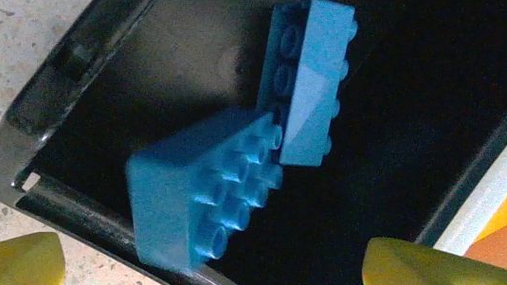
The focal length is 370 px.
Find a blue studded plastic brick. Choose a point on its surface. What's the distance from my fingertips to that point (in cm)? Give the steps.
Where the fingertips would meet: pixel (212, 255), depth: about 9.3 cm
Blue studded plastic brick: pixel (305, 67), depth: about 14.0 cm
Forward = object depth - fingertip depth = 14.0 - 9.3 = 4.7 cm
Right of the fingertips: about 3.6 cm
Down from the fingertips: about -5.4 cm
Distance = sqrt(forward^2 + right^2 + down^2) = sqrt(4.7^2 + 3.6^2 + (-5.4)^2) = 8.0 cm
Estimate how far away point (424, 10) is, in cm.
16.8
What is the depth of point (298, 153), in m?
0.149
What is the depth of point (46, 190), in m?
0.112
